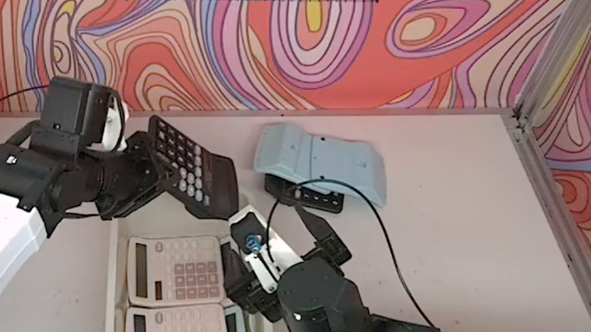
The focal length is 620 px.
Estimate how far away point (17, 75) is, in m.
1.190
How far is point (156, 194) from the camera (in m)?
0.699
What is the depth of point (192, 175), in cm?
80.2
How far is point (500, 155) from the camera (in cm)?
117.2
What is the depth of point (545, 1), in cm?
108.5
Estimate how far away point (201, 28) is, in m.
1.122
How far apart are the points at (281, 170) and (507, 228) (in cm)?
40.7
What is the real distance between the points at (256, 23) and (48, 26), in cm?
37.7
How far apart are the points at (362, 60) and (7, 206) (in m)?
0.850
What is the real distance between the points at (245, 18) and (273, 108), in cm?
22.4
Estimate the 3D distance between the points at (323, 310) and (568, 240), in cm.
75.1
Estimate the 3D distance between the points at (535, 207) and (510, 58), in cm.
29.1
